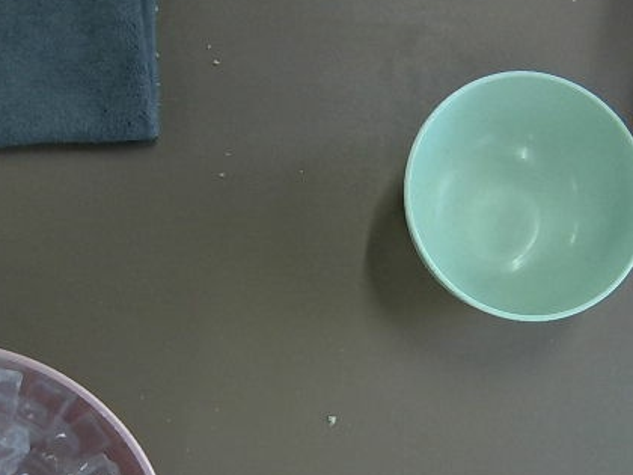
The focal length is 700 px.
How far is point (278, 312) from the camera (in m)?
0.406
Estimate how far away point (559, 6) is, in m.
0.440
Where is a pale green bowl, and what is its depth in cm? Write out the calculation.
Pixel: (529, 202)
Edge pixels: (473, 305), (581, 88)
Span in the image = sqrt((581 - 473)^2 + (305 - 88)^2) = 242 px
Actual span ≈ 13.2 cm
Distance = focal length * actual span / span in the image = 700 * 13.2 / 242 = 38.2 cm
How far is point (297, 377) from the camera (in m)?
0.404
